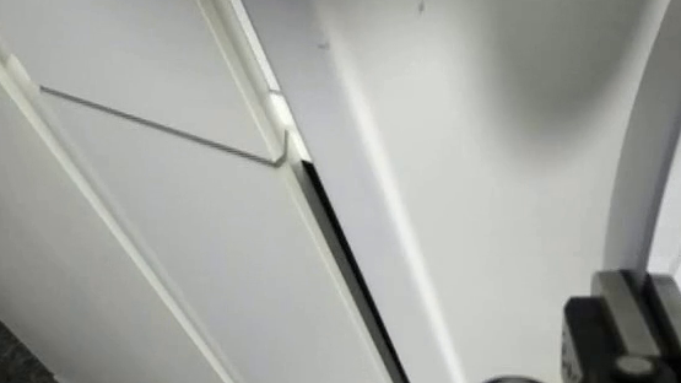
The spot at 511,287 or the spot at 190,52: which one is nearer the camera? The spot at 190,52
the depth at the spot at 244,228 (mm)? Roughly is fine. 405 millimetres
how much further is the spot at 41,36 than the spot at 378,274 from the cam
Report lengths in mm. Roughly is fine. 51 millimetres
Find the distance between the spot at 31,5 and the camera. Report lengths in mm. Roughly is fine. 374 millimetres
What is the direct line distance between the spot at 244,228 and the spot at 324,232 (mm)? Roughly is fine. 61 millimetres
